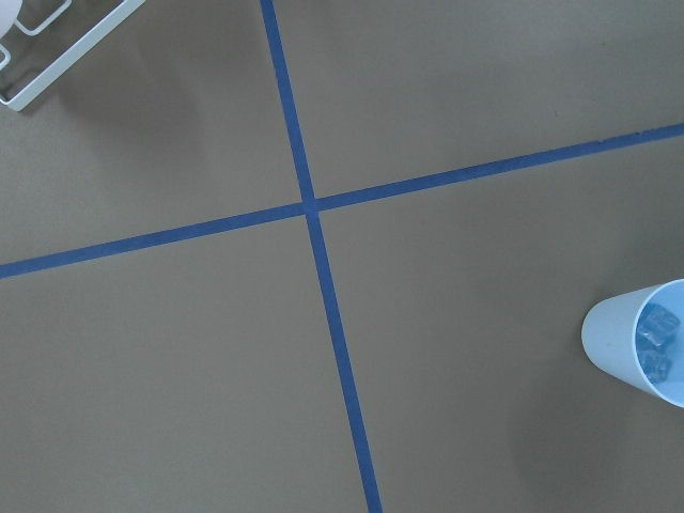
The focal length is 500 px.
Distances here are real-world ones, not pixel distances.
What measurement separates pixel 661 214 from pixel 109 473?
45.9 cm

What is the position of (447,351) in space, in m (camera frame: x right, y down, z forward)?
(0.078, 0.069, 0.372)

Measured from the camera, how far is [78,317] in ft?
1.20

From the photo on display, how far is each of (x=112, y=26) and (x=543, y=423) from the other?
1.464 ft

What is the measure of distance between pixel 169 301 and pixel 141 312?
0.071ft

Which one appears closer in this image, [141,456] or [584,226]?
[141,456]

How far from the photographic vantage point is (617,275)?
1.252ft

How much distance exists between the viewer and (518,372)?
37.3 centimetres

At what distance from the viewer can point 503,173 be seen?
386mm

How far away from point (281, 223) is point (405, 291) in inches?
4.20

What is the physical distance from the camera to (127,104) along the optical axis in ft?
1.25

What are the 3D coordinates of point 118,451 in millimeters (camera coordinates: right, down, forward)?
(-162, 139, 359)

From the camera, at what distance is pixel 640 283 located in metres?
0.38

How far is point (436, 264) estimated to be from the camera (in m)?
0.38

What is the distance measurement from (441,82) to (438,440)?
27.4 cm

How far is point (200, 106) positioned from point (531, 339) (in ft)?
1.01

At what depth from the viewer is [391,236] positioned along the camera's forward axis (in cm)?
37.9

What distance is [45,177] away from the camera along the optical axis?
37.4 cm

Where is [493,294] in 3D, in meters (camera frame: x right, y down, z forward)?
(0.114, 0.027, 0.377)
